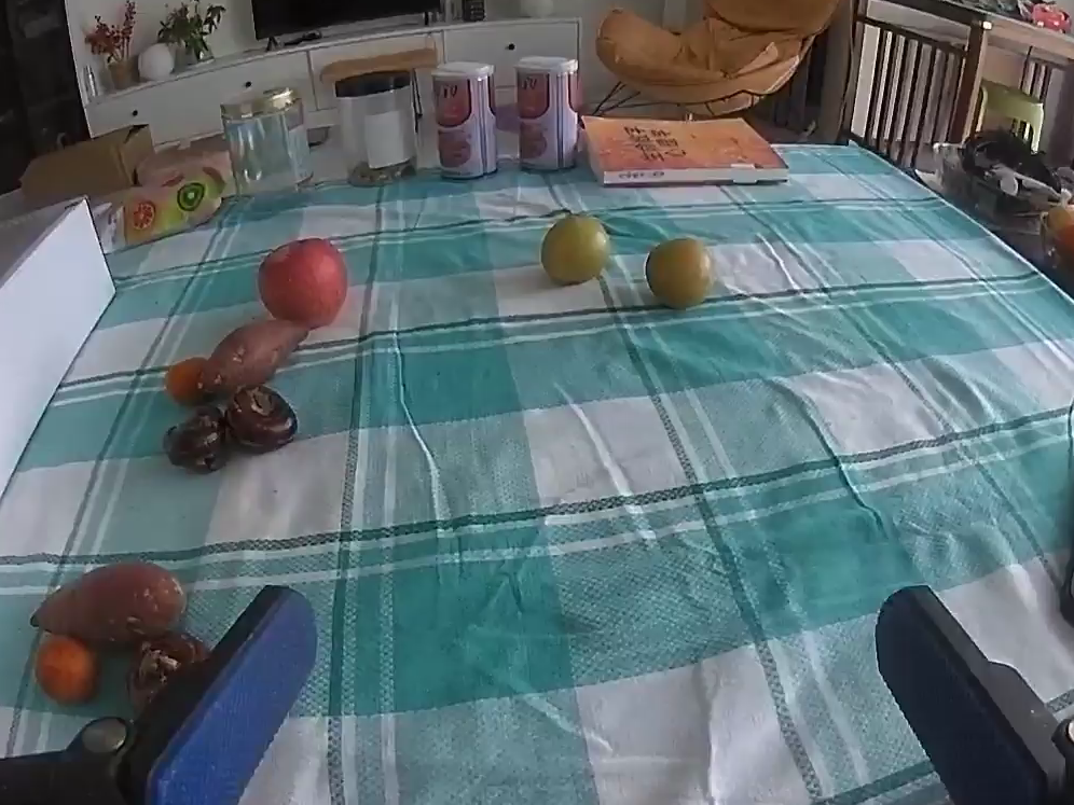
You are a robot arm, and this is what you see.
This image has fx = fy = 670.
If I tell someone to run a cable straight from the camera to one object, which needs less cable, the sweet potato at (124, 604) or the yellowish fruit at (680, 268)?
the sweet potato
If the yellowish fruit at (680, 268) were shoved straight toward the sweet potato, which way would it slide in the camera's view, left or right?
left
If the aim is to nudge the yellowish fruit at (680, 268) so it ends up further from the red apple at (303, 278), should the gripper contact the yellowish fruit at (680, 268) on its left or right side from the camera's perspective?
left
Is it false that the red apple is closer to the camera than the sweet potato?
yes
